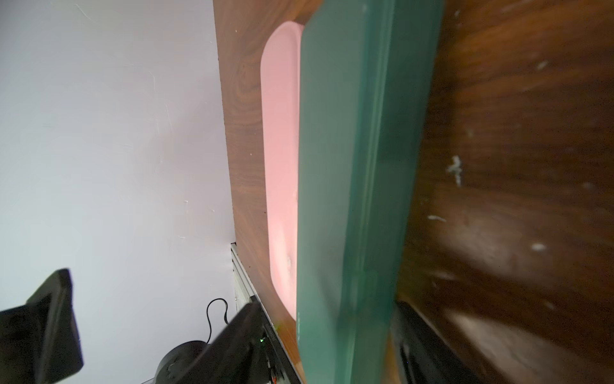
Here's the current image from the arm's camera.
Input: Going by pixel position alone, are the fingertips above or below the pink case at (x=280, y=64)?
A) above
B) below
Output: B
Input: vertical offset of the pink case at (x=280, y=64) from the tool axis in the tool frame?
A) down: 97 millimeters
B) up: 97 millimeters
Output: B
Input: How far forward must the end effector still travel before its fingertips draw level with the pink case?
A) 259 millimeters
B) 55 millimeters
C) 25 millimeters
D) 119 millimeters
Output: D
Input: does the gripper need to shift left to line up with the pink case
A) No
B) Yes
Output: B
